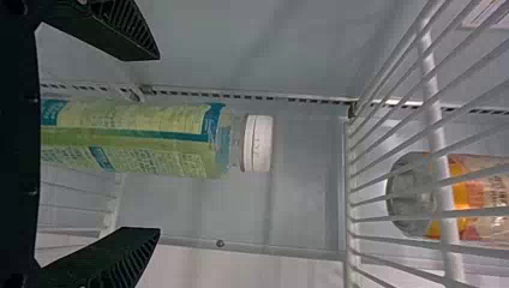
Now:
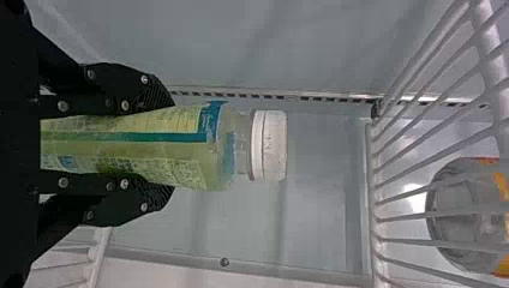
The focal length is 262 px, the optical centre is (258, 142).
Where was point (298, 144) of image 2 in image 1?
[285, 140]
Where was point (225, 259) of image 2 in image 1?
[220, 241]
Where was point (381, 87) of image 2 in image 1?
[356, 91]
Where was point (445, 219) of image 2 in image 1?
[399, 199]
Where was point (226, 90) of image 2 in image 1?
[222, 91]
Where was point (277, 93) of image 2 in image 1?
[268, 94]
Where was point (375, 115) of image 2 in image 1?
[351, 115]
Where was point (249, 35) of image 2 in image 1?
[245, 47]
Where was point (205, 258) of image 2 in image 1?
[204, 240]
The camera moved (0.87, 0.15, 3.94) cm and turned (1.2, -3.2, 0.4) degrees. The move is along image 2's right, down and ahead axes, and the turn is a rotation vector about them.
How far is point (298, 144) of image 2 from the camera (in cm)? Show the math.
Same point in image 1: (285, 140)
Lens distortion: small
With the camera's turn undone = (285, 140) rotated by (-1.2, 3.2, -0.4) degrees = (300, 145)
Parallax in x = 300 - 298 = 2 px, too small to triangulate
Estimated depth: about 31.4 cm
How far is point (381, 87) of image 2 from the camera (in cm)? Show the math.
Same point in image 1: (356, 91)
Lens distortion: small
With the camera's turn undone = (356, 91) rotated by (-1.2, 3.2, -0.4) degrees = (372, 95)
Parallax in x = 372 - 381 = -9 px, too small to triangulate
Estimated depth: about 26.2 cm
